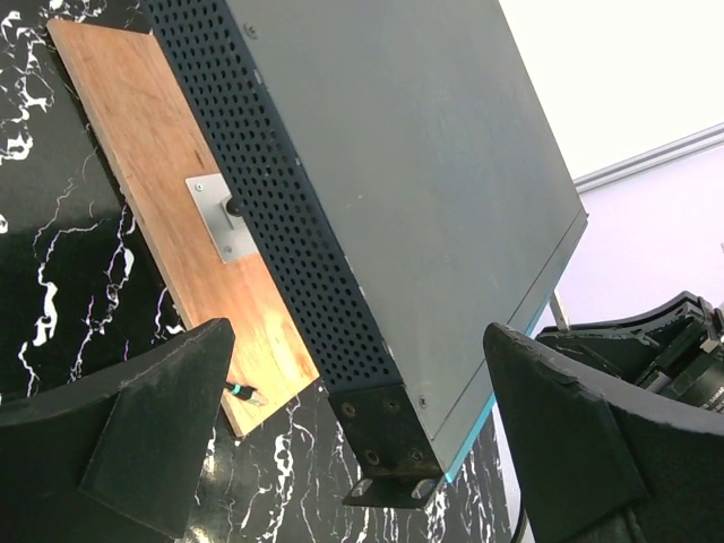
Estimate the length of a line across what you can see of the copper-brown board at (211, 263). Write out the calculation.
Real size: about 43.8 cm
Edges: (101, 27), (278, 407)
Apparent size = sqrt((278 - 101)^2 + (407 - 27)^2) = 419 px
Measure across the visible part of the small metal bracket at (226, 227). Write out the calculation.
Real size: about 9.9 cm
Edges: (201, 177), (241, 257)
Apparent size = sqrt((241 - 201)^2 + (257 - 177)^2) = 89 px
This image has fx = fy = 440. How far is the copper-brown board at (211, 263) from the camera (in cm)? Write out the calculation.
Distance from the camera = focal length * real size / apparent size = 440 * 43.8 / 419 = 46.0 cm
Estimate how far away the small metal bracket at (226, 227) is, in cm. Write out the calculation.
Distance from the camera = focal length * real size / apparent size = 440 * 9.9 / 89 = 48.9 cm
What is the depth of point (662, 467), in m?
0.06
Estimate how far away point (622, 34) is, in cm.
85.9
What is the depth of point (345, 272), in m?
0.17
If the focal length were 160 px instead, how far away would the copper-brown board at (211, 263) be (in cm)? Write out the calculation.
Distance from the camera = focal length * real size / apparent size = 160 * 43.8 / 419 = 16.7 cm
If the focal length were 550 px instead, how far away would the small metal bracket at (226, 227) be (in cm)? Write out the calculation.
Distance from the camera = focal length * real size / apparent size = 550 * 9.9 / 89 = 61.2 cm
